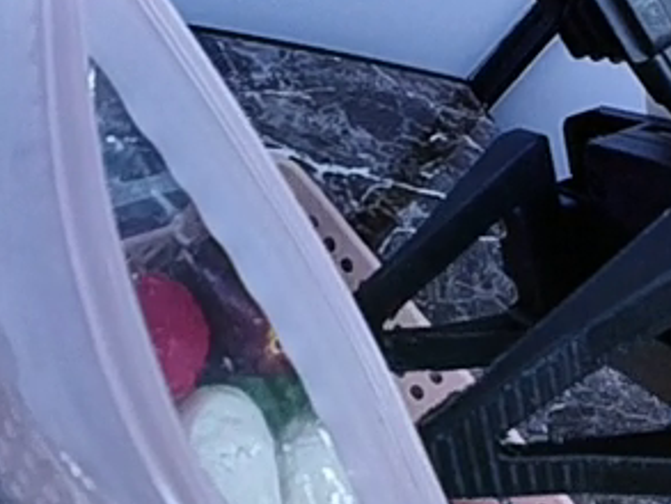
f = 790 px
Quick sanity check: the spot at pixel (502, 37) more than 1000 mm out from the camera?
No
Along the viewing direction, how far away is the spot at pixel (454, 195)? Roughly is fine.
The spot at pixel (454, 195) is at a depth of 201 mm.
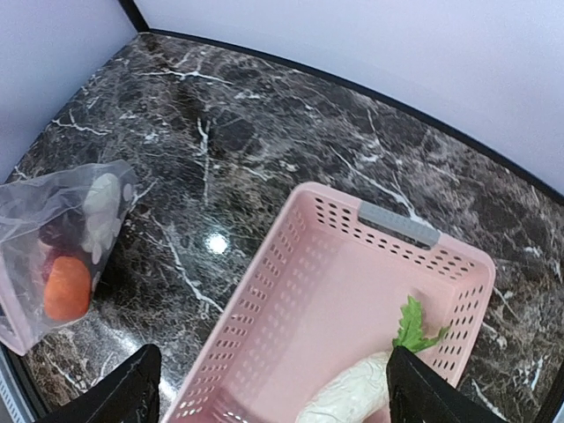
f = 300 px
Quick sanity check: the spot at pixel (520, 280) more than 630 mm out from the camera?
No
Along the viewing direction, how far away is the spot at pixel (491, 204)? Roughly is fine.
The spot at pixel (491, 204) is at a depth of 321 mm.
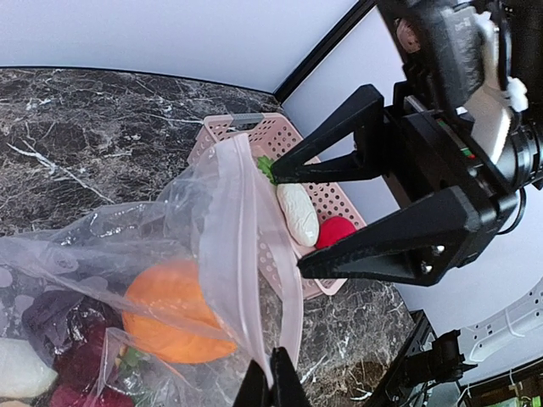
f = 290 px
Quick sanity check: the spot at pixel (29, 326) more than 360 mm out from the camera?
No
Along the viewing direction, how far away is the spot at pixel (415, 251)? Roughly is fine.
The spot at pixel (415, 251) is at a depth of 136 mm.
